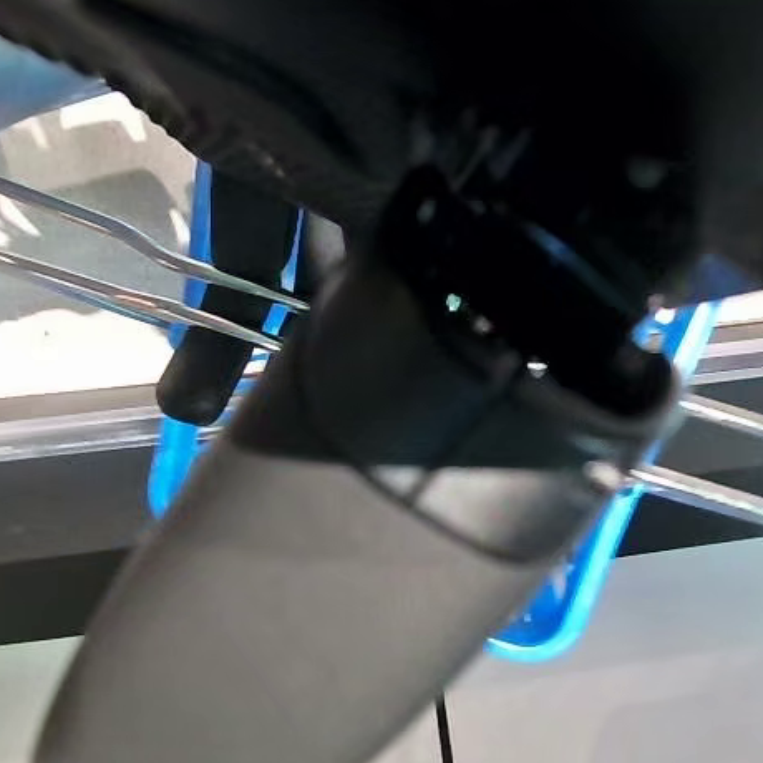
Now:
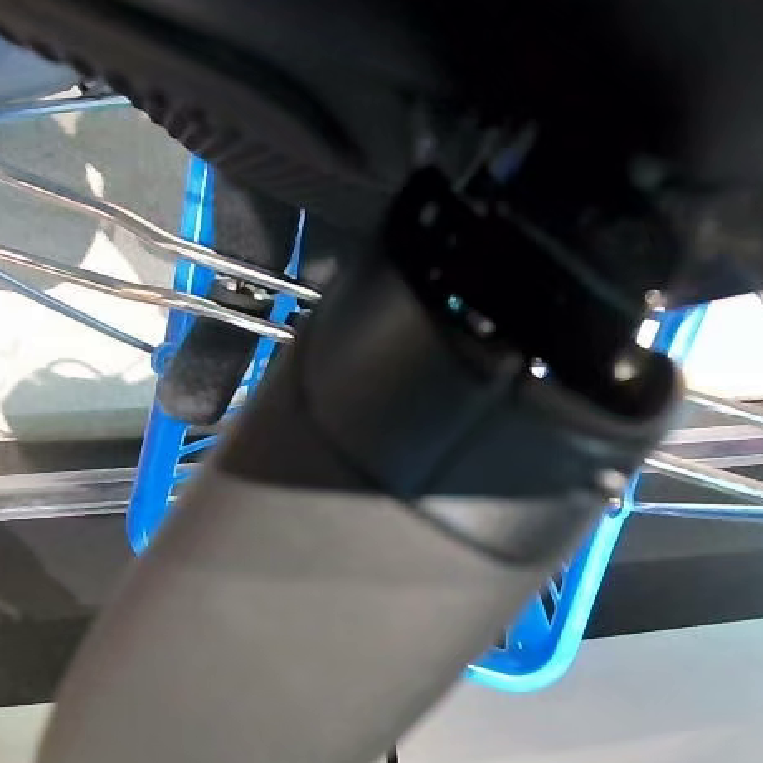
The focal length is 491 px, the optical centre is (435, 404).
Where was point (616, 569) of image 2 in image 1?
hidden
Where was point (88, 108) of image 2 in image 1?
hidden
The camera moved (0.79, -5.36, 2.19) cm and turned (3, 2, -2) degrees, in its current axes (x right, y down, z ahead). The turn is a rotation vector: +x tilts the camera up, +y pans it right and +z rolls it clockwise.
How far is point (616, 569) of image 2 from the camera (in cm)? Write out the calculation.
Same point in image 1: hidden, so can't triangulate
Depth ≈ 57.2 cm
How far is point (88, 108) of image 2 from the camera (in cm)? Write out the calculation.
Same point in image 1: hidden, so can't triangulate
Depth ≈ 37.5 cm
